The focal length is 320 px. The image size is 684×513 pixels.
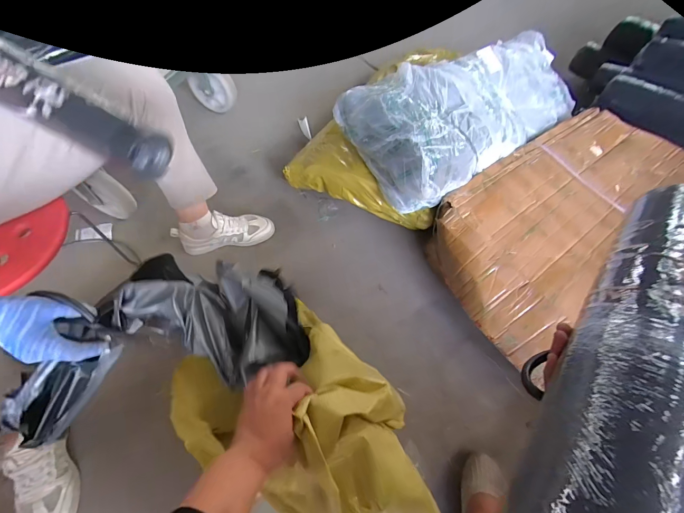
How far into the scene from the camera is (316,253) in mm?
1010

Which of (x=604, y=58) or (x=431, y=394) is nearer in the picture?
(x=431, y=394)

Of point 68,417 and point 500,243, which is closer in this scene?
point 68,417

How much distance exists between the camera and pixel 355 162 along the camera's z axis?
2.971 feet

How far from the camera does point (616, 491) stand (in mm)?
194

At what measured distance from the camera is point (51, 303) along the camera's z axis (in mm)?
459

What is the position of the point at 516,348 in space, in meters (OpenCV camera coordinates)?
(0.389, 0.205, 0.719)

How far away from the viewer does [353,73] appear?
1.442 m

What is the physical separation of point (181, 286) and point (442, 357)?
0.611m

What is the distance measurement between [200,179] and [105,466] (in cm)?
69.8

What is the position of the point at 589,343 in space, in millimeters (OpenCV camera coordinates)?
(229, 80, 300)

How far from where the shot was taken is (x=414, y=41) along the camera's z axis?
1.668 metres

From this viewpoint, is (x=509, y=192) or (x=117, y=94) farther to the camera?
(x=509, y=192)

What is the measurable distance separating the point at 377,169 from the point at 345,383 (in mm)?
554

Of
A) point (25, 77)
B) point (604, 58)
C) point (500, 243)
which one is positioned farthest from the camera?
point (604, 58)

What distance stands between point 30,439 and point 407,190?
829 mm

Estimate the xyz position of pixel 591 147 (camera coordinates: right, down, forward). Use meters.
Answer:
(0.737, -0.321, 0.954)

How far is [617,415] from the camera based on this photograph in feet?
0.751

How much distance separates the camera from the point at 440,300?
0.841 meters

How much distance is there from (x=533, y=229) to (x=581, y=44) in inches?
50.74

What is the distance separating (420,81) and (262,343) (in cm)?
71.7

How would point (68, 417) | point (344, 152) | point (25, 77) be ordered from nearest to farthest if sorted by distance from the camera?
point (25, 77), point (68, 417), point (344, 152)

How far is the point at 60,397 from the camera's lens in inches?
19.87
